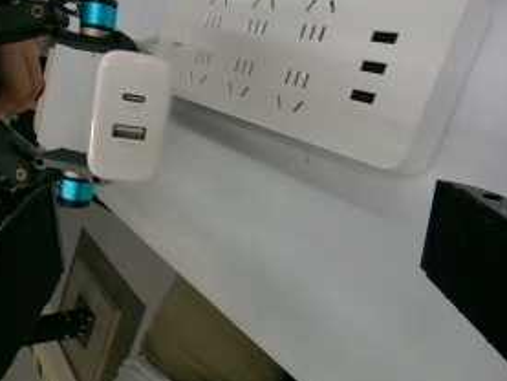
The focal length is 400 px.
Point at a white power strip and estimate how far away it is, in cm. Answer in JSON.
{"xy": [324, 57], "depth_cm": 20.4}
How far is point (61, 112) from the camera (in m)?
0.53
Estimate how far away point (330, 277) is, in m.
0.22
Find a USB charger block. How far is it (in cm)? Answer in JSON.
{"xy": [130, 110], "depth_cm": 14.3}
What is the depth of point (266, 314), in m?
0.25
